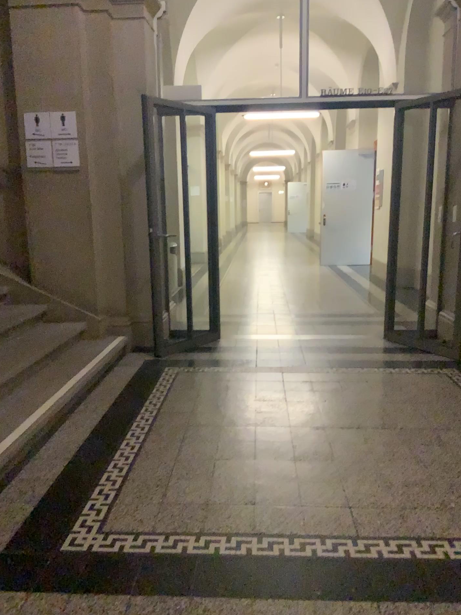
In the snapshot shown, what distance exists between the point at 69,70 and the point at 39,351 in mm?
2215

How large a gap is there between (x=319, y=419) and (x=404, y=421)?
0.49 meters

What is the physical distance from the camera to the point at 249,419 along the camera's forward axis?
10.3 ft

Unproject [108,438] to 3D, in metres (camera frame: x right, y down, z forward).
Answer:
(-0.67, 0.72, 2.86)

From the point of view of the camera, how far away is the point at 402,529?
2.04 m

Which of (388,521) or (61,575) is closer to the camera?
(61,575)

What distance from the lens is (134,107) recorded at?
179 inches

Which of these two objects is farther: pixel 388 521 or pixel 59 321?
pixel 59 321

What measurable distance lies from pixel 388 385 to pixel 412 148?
2102 mm

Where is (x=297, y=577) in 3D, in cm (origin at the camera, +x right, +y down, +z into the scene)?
(23, 93, 179)

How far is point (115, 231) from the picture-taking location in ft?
15.0

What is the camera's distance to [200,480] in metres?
2.43

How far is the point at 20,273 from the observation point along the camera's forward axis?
4.55 metres

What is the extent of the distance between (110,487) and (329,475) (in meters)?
1.02

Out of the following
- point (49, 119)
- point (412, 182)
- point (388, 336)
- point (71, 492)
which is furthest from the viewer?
point (388, 336)

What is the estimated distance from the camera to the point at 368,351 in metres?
4.49

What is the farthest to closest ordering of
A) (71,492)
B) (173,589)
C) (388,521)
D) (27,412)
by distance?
(27,412) → (71,492) → (388,521) → (173,589)

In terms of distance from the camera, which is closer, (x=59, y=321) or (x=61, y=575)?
(x=61, y=575)

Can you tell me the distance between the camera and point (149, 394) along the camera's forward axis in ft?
11.7

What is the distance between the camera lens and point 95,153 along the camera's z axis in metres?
4.30

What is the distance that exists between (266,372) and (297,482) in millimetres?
1609

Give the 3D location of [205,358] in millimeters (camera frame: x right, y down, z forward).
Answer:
(-211, 427, 4359)

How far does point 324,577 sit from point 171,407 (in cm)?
172
